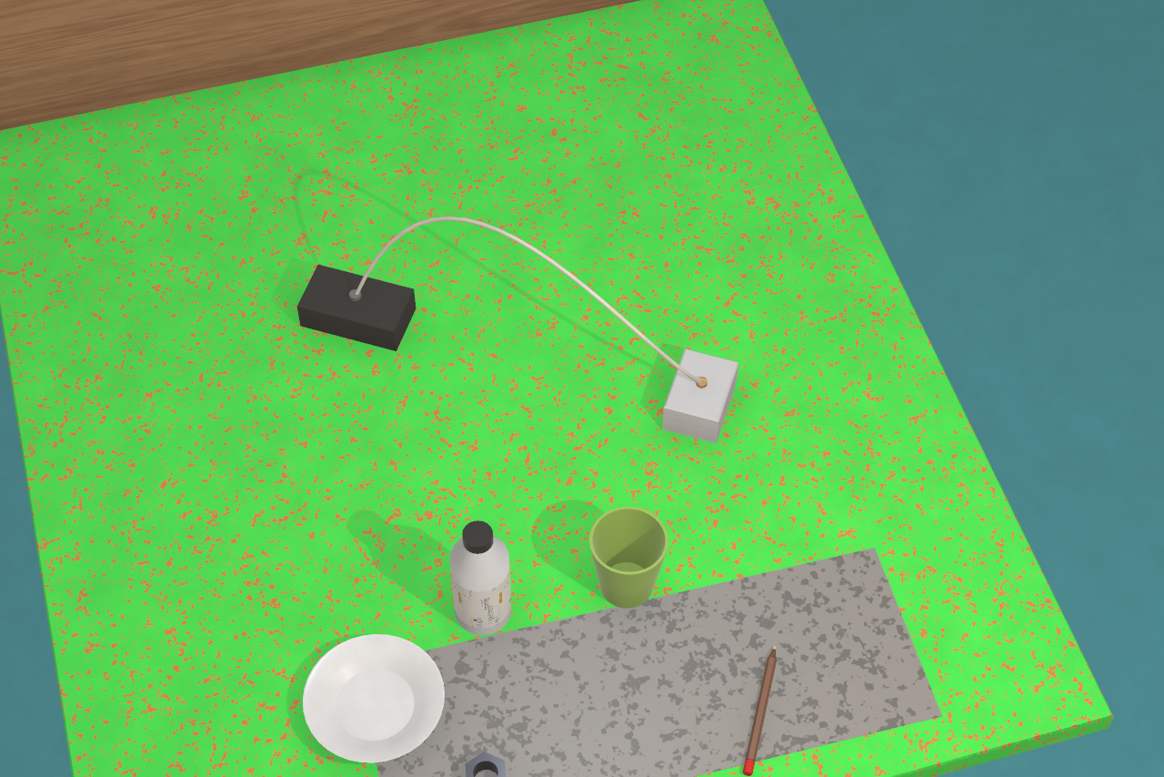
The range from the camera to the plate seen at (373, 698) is 6.5 ft.
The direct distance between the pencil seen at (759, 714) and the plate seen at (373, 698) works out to 1.3 ft.
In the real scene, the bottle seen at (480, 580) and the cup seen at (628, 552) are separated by 0.6 ft, point to point.
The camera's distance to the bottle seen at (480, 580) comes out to 6.4 ft.
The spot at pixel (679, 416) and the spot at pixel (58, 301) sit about 2.4 ft from each other.
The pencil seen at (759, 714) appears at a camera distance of 6.5 ft.
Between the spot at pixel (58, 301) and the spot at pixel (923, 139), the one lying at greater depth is the spot at pixel (923, 139).
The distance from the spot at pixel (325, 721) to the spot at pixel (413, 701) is 0.3 ft.
